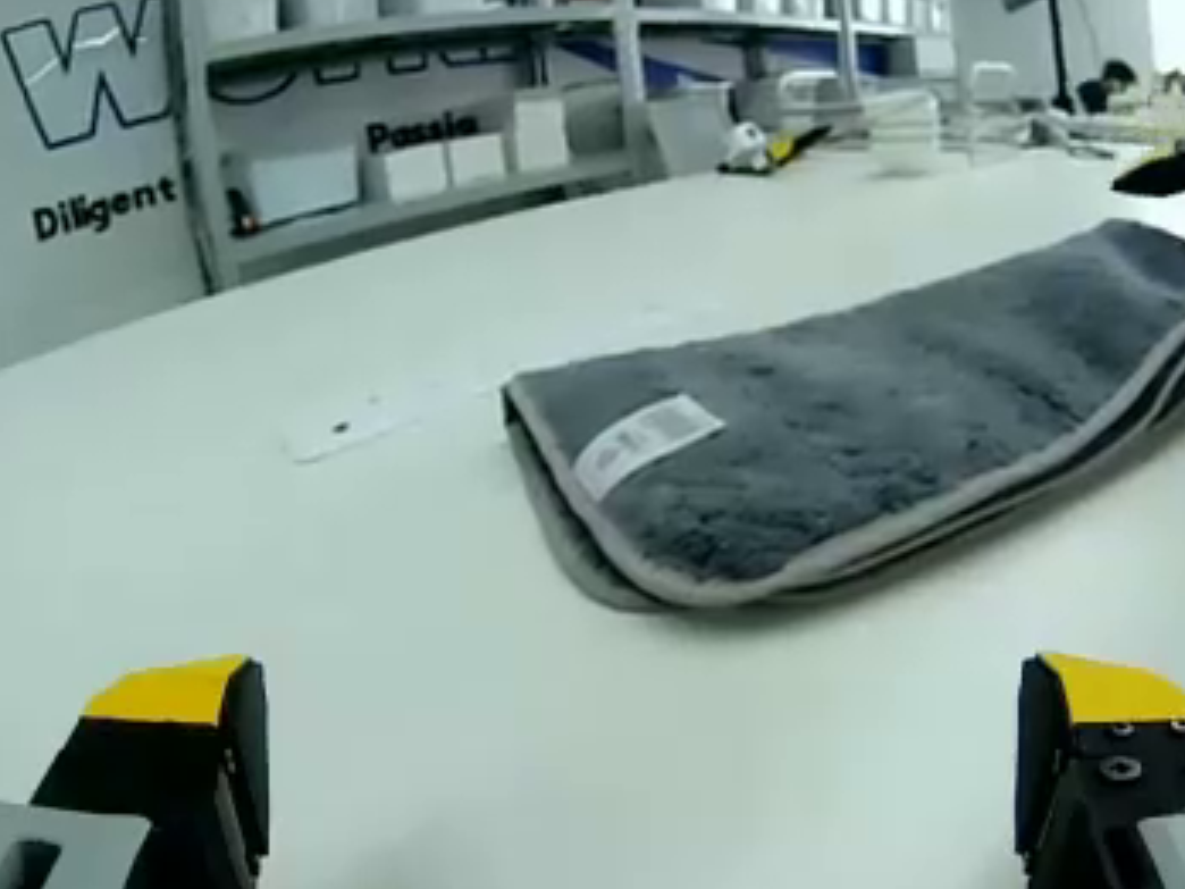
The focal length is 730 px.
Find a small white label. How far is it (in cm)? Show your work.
Position in the image: (658, 430)
Edge pixels: (580, 477), (701, 406)
Apparent size = sqrt((701 - 580)^2 + (477 - 406)^2) = 140 px
Physical size ≈ 5.0 cm
Depth = focal length * physical size / apparent size = 730 * 5.0 / 140 = 26.1 cm
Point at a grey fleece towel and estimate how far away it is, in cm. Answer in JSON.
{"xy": [764, 464], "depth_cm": 22.3}
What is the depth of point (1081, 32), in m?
5.104
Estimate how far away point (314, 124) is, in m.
2.303
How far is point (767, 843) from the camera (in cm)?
12.0
